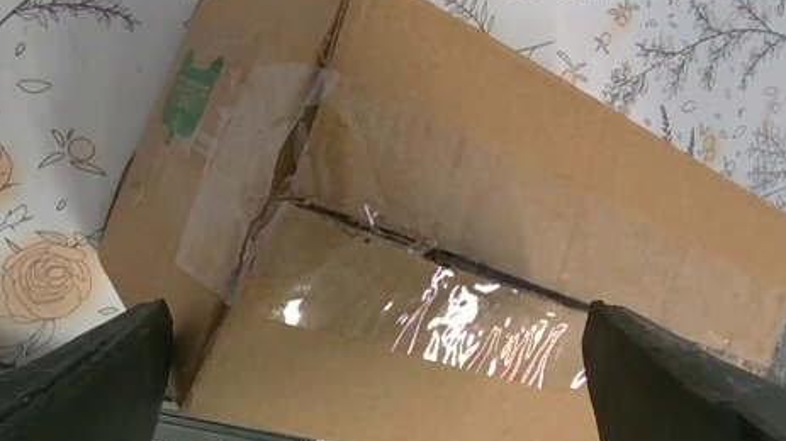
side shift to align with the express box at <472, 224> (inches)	right: 0.7
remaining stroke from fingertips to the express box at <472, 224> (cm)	2.0
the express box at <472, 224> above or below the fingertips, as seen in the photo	above
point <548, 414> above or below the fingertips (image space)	below
